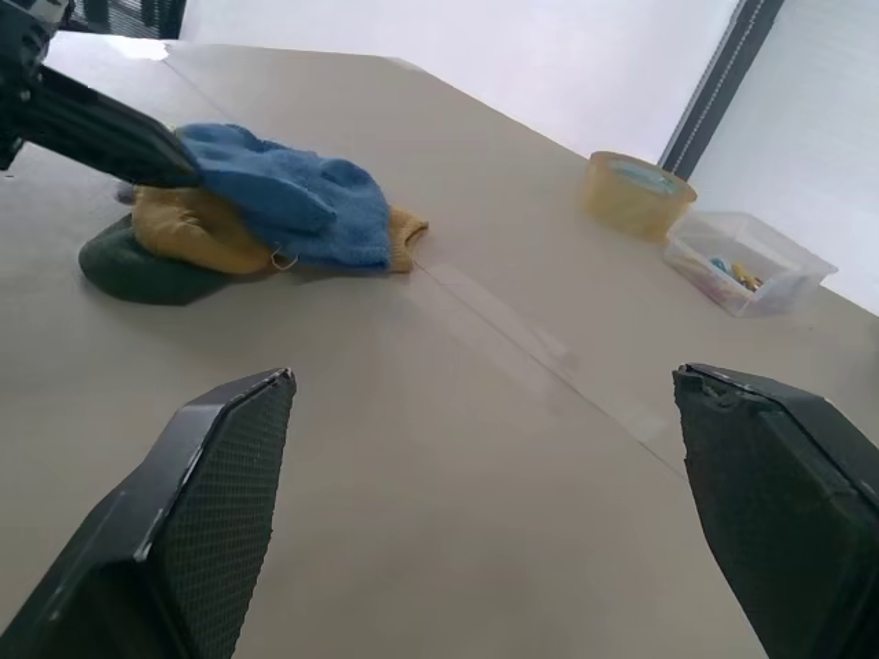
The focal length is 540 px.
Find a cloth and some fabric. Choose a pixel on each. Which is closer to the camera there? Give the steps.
Cloth: pixel (319, 209), depth ≈ 30.9 cm
Fabric: pixel (187, 225), depth ≈ 27.6 cm
Compare the depths: 27.6 < 30.9
Answer: fabric
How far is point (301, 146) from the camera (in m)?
0.489
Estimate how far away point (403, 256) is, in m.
0.360
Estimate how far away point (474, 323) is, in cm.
33.9
